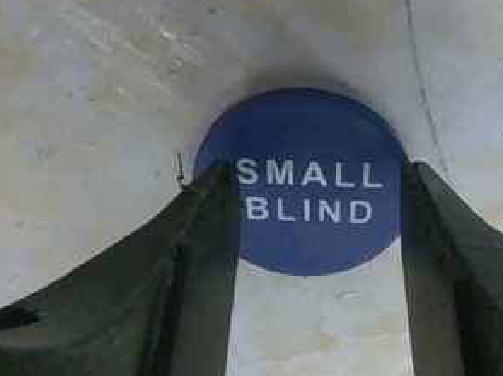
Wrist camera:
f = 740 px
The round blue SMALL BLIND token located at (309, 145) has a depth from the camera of 149 mm.
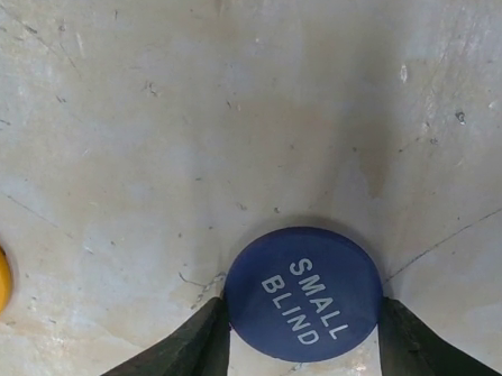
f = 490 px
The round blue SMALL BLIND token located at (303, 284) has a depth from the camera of 138 mm.
